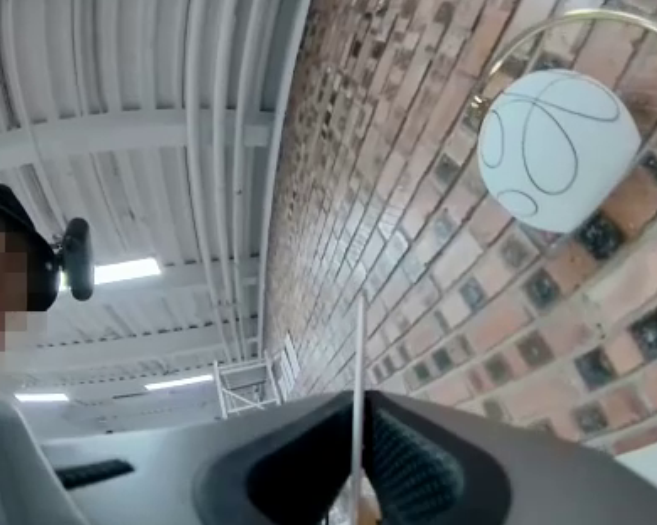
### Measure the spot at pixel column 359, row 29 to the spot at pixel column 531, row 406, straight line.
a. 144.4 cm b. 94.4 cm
b

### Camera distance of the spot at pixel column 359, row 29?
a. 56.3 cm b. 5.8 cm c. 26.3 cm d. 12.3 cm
a

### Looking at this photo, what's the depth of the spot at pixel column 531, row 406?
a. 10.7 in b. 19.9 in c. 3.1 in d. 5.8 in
a

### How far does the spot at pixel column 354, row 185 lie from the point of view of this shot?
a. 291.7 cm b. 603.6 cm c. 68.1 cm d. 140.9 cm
c

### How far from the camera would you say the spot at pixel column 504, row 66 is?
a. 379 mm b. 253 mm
b

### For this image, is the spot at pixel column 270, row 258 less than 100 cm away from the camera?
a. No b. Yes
a

